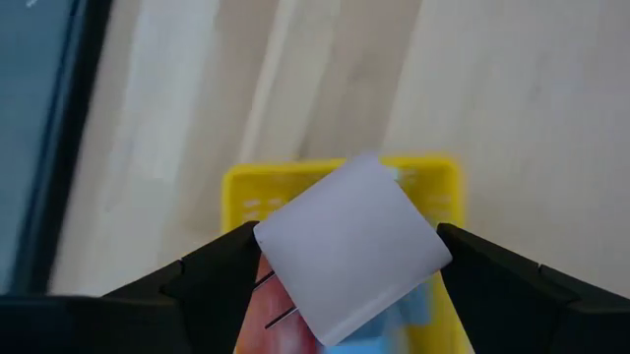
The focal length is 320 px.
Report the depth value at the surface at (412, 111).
19.7 cm.
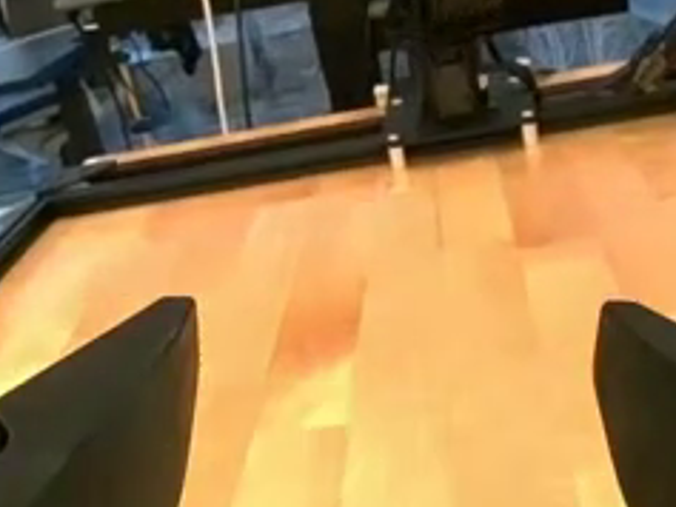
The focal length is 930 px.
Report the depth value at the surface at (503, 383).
44.8 cm.
